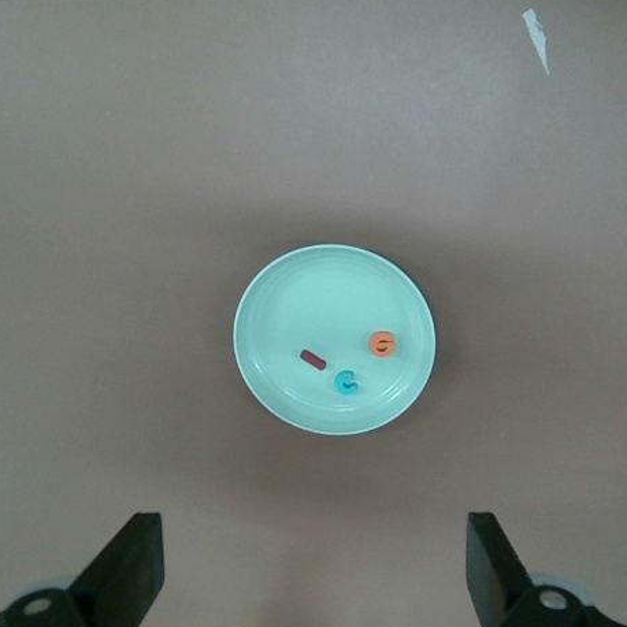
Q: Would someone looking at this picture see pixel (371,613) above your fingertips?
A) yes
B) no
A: B
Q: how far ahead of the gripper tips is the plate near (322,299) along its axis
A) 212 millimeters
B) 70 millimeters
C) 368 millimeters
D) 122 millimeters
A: C
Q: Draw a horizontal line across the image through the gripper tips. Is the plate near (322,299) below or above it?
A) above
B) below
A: A
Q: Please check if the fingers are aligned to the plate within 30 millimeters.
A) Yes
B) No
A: B
